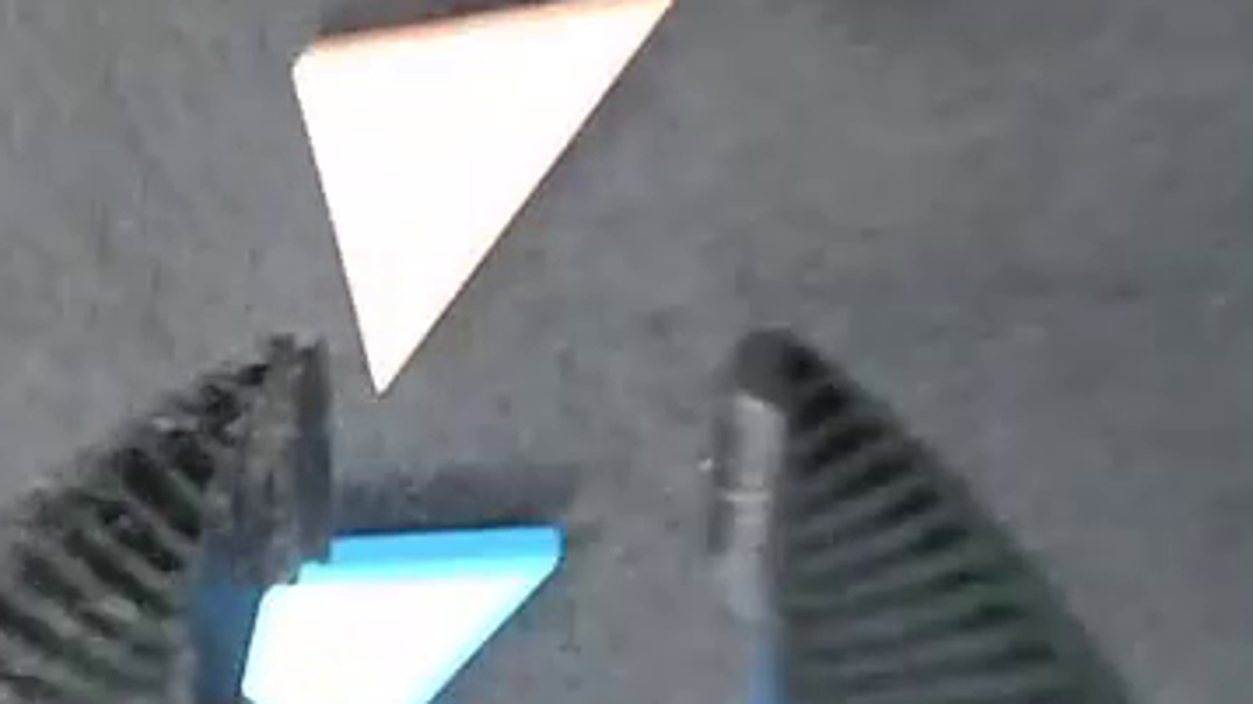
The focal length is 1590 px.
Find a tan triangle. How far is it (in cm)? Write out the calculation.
Pixel: (449, 141)
Edge pixels: (325, 38), (530, 191)
Size in pixels = sqrt((530 - 325)**2 + (191 - 38)**2) = 256 px
True size ~ 2.4 cm
Depth = focal length * true size / size in pixels = 1590 * 2.4 / 256 = 14.9 cm
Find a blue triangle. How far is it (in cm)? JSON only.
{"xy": [390, 625], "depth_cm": 16.7}
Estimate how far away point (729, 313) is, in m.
0.159
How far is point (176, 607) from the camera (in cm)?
9.7
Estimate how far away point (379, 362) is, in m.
0.164
